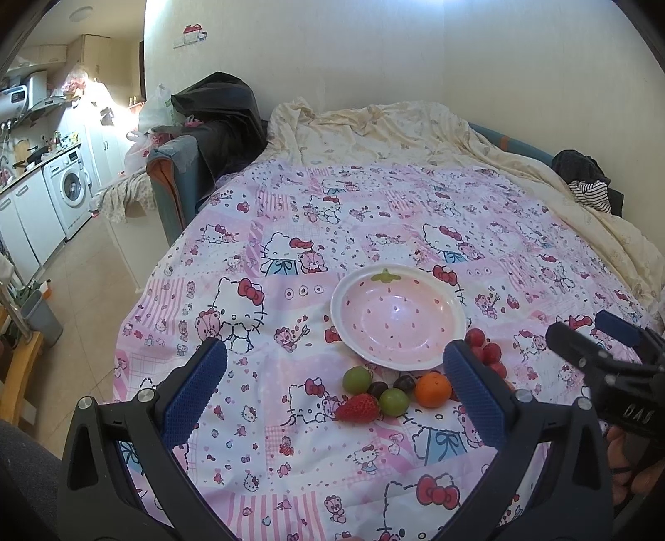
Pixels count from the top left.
1. What's the camera depth reading for the plate at pixel 397,318?
About 37 centimetres from the camera.
2. Please tell me the depth of point 126,302 as seen from the camera.
83 centimetres or so.
3. Depth check: which is nearer the camera, point 207,431 or point 206,64?
Closer: point 207,431
